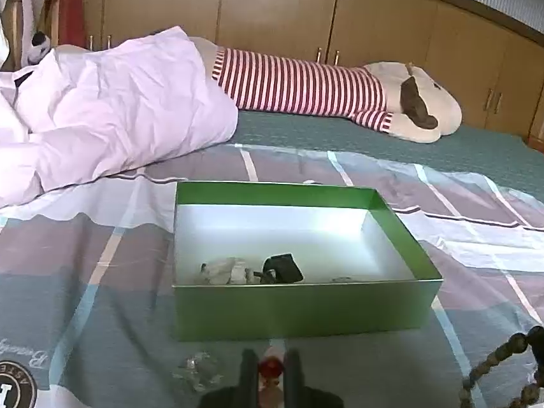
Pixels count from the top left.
### Set the gripper width for the open green box near (300, 312): how wide is it?
[a] 29 centimeters [b] 48 centimeters
[a]

### What's nearer the camera in this picture, the pink quilt near (90, 118) or the striped bedspread near (13, 302)?
[a] the pink quilt [b] the striped bedspread
[b]

### Which one is less deep in the scene, the long striped plush toy near (332, 89) or the open green box near (300, 312)?
[a] the long striped plush toy [b] the open green box
[b]

### What's the spatial distance between the open green box near (300, 312) and the pink quilt near (90, 118)?
[a] 48 centimeters [b] 29 centimeters
[a]

